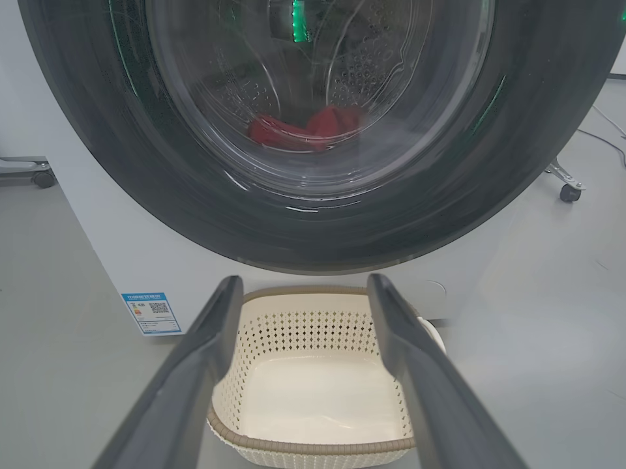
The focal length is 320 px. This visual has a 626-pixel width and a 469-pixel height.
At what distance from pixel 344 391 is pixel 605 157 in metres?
1.388

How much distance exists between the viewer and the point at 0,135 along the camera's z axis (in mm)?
803

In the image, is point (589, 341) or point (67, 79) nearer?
point (67, 79)

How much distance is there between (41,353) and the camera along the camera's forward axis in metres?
0.504

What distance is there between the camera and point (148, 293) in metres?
0.443

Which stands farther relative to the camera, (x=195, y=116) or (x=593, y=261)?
(x=593, y=261)

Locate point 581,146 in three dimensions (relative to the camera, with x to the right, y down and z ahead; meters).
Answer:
(1.075, -0.354, 1.267)

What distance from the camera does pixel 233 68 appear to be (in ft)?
1.105

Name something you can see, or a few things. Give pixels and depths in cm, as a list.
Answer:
- red clothes (327, 127): 40.3 cm
- basket (319, 398): 46.3 cm

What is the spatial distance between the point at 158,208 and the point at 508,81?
355 mm

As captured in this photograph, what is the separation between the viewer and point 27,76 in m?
0.259

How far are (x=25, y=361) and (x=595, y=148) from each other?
6.126ft

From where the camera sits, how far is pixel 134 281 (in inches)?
16.73

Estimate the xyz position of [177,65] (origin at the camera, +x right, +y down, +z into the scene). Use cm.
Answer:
(-12.8, -16.0, 28.9)

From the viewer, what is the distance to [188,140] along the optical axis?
31.8 cm

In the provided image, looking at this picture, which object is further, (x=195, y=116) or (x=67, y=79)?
(x=195, y=116)

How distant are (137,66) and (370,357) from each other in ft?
1.582

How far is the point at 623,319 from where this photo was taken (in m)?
0.614
